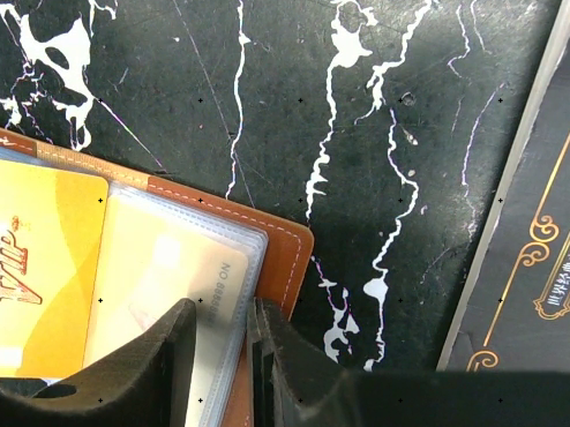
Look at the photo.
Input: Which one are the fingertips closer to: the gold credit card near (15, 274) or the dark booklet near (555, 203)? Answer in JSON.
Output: {"value": "gold credit card"}
